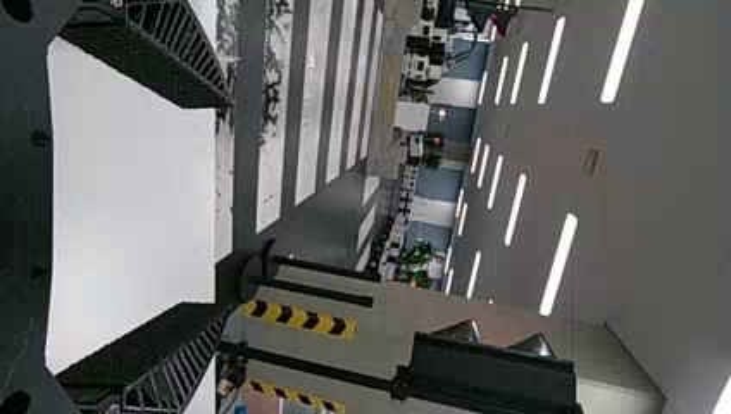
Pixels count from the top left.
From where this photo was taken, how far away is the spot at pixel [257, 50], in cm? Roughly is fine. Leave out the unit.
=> 220
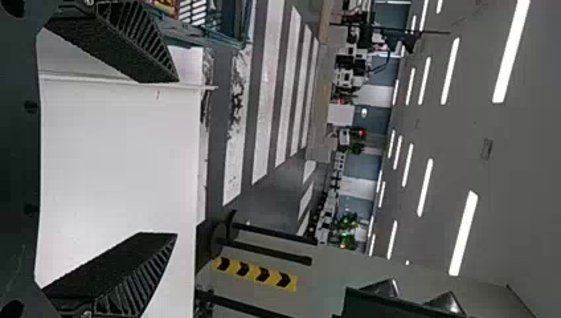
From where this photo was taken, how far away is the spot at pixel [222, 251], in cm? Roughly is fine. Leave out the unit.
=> 273
